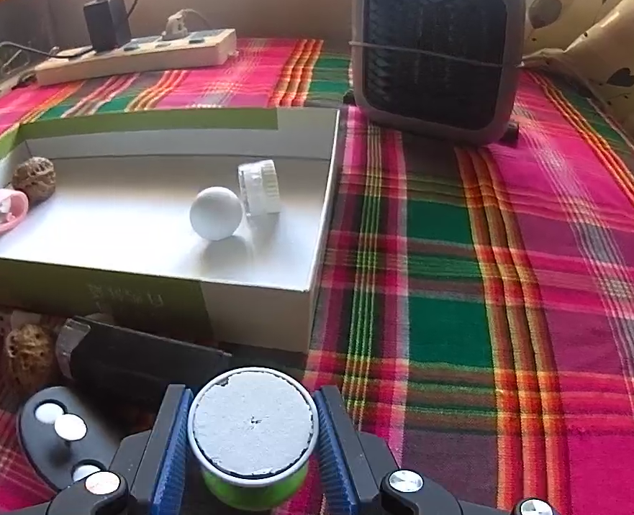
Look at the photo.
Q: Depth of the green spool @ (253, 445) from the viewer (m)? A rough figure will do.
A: ~0.10 metres.
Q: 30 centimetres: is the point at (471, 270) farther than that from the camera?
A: No.
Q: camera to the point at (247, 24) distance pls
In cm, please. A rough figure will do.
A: ~57 centimetres.
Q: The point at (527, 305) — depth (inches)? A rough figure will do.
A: ~7 inches.
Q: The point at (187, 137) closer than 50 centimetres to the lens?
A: Yes.
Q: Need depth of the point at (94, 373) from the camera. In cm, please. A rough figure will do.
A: ~13 centimetres.
